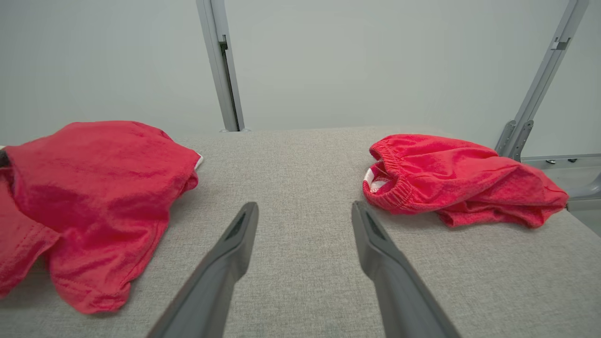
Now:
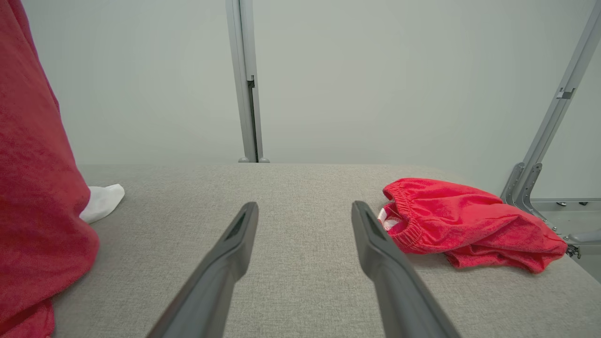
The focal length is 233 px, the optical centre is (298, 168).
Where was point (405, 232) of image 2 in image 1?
[394, 190]
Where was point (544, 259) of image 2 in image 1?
[544, 212]
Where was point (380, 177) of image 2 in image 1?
[367, 139]
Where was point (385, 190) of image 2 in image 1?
[371, 149]
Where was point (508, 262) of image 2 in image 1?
[505, 217]
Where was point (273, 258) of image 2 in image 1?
hidden
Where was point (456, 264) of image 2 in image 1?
[450, 222]
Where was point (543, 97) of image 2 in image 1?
[537, 49]
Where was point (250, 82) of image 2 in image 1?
[223, 45]
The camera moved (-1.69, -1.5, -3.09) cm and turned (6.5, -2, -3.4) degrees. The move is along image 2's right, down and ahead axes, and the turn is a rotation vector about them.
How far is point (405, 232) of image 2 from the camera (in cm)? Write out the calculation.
Match in image 1: (394, 190)
Lens distortion: small
With the camera's turn undone = (394, 190) rotated by (-6.5, 2, 3.4) degrees = (403, 224)
Disparity in y = 224 - 232 = -8 px, too small to triangulate
Depth ~ 22.0 cm
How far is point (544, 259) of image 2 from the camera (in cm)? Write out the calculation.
Match in image 1: (544, 212)
Lens distortion: too large to triangulate
Depth ~ 22.2 cm
